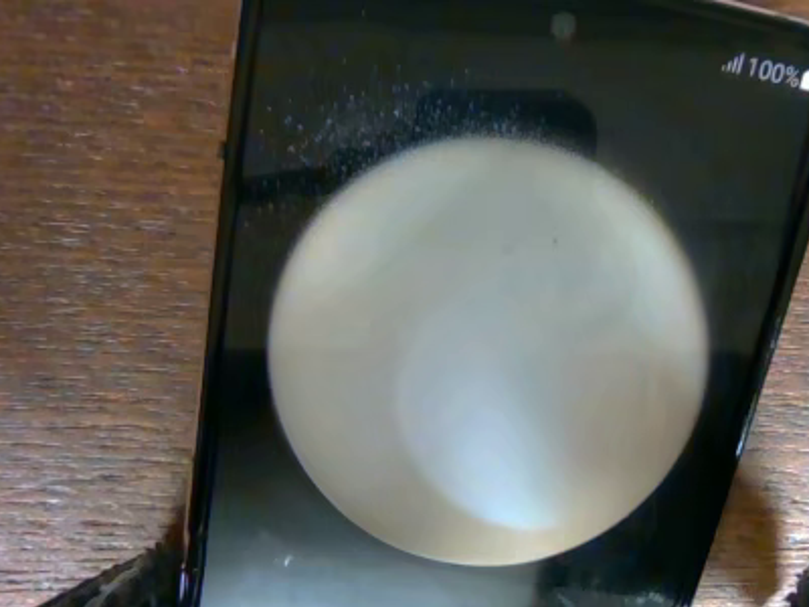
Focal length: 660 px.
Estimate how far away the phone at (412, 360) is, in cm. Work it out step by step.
Real span ≈ 7.7 cm
Edge pixels: (209, 341), (756, 393)
Span in pixels = sqrt((756 - 209)^2 + (393 - 341)^2) = 549 px
Depth = focal length * real span / span in pixels = 660 * 7.7 / 549 = 9.3 cm
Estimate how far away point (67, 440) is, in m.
0.092
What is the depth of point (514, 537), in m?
0.095
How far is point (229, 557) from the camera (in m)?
0.094
